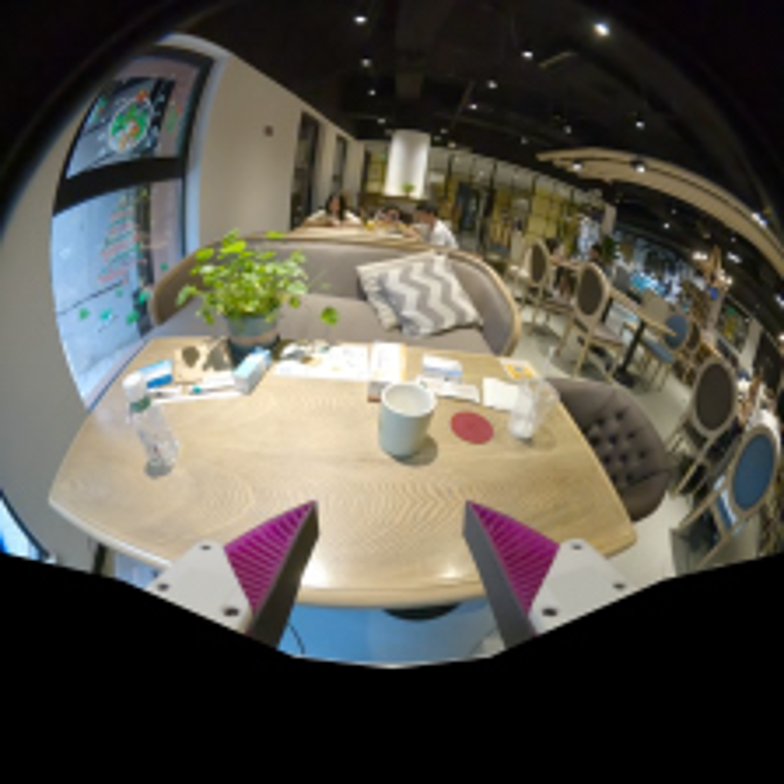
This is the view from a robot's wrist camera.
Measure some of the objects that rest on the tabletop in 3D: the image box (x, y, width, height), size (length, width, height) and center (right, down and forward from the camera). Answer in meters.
1. white ceramic mug: [378, 382, 60, 76]; [0.088, 0.084, 0.096]; [0.021, 0.048, 0.501] m

